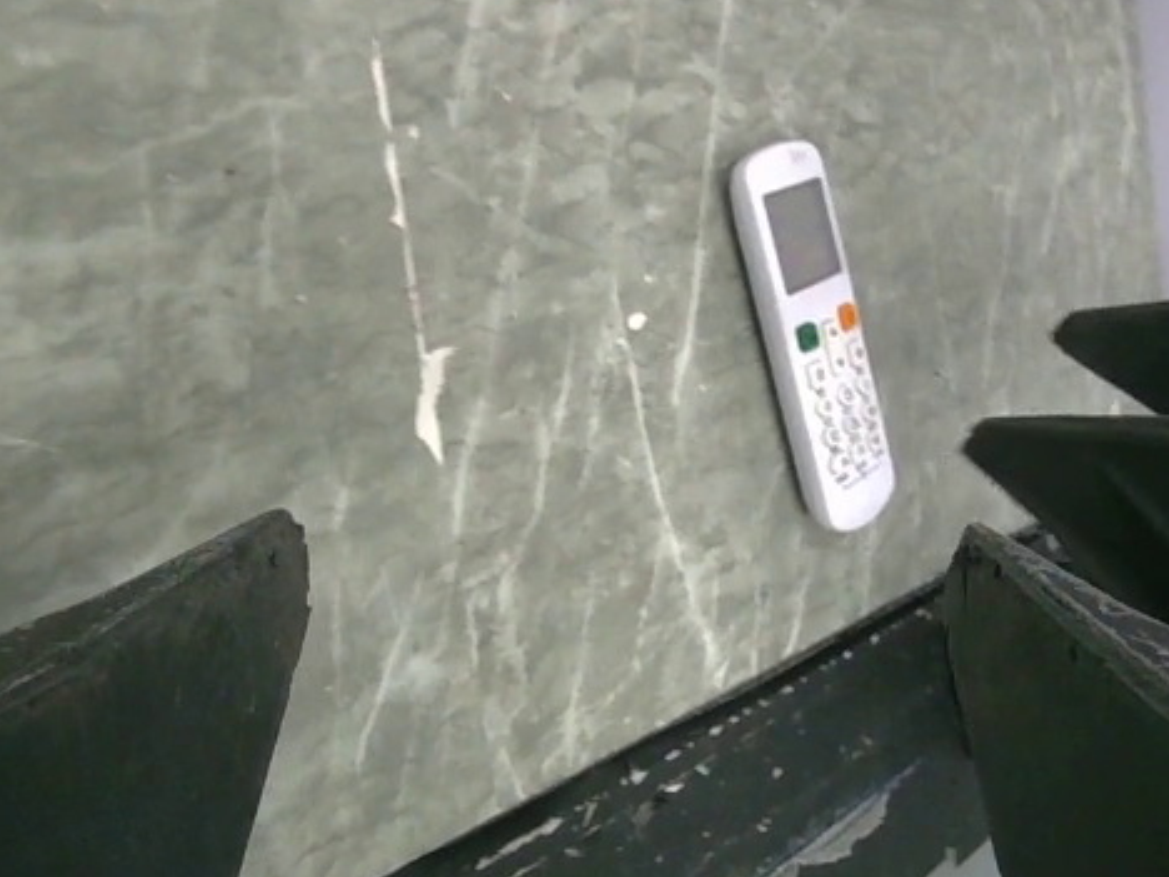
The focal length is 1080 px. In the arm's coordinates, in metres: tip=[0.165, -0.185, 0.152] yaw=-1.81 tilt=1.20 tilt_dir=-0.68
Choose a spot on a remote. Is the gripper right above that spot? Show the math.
Remote: pixel (810, 318)
Going straight down, the gripper lands at: (176, 530)
Error right in the image ~ 0.212 m
Error up in the image ~ 0.080 m
Image right, in the arm's axes = (cos(yaw), sin(yaw)) = (cos(-1.81), sin(-1.81)) = (-0.237, -0.972)
Image up, in the arm's axes = (-sin(yaw), cos(yaw)) = (0.972, -0.237)
Move = error right * image right + error up * image up = 0.212 * (-0.237, -0.972) + 0.080 * (0.972, -0.237) = (0.028, -0.225) m
Target = tip + move = (0.165, -0.185) + (0.028, -0.225) = (0.193, -0.410) m
Distance to move = sqrt(0.028**2 + (-0.225)**2) = 0.227 m
Lined up (within 0.02 m)? 0.227 >= 0.02, so no
